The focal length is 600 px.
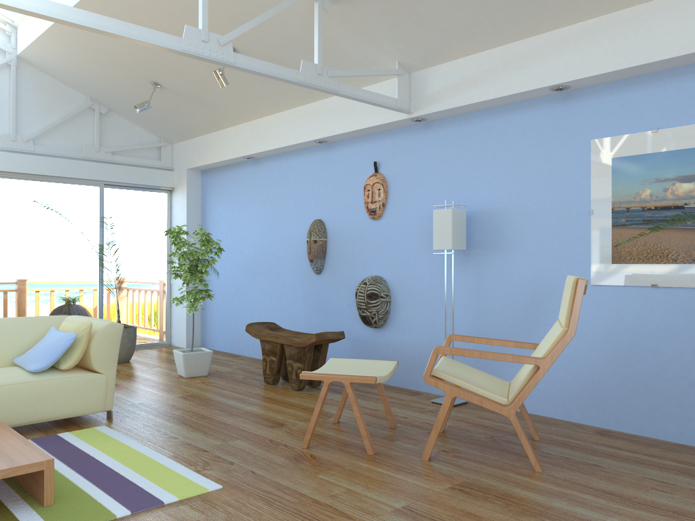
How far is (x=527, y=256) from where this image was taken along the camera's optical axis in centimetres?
422

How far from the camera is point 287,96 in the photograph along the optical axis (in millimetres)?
5654

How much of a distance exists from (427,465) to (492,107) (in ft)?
8.68

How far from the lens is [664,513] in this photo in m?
2.52

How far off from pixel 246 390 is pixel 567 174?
2974 mm

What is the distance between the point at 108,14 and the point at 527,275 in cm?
408

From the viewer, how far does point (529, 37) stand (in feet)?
13.1

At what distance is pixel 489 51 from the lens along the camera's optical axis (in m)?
4.23

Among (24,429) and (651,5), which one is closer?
(651,5)

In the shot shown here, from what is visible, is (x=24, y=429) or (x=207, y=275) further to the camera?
(x=207, y=275)

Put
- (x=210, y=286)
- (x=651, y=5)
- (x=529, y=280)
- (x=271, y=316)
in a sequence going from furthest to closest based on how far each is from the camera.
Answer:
(x=210, y=286) > (x=271, y=316) > (x=529, y=280) > (x=651, y=5)

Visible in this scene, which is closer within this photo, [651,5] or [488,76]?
[651,5]

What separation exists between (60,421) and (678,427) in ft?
12.6

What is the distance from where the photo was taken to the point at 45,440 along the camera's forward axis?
3.49m

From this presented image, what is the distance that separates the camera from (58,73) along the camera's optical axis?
655cm

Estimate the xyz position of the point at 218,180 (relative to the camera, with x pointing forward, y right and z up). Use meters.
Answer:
(7.21, -1.54, 0.96)

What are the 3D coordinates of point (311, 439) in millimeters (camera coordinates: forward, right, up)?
(3415, -206, -1015)

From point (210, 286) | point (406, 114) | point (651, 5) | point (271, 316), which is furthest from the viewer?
point (210, 286)

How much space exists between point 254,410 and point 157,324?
3730 mm

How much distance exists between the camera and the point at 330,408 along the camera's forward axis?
433 cm

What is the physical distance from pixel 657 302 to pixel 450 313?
154 centimetres

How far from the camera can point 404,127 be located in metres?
5.07

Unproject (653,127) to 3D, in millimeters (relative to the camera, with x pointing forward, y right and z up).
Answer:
(3621, 1844, 798)
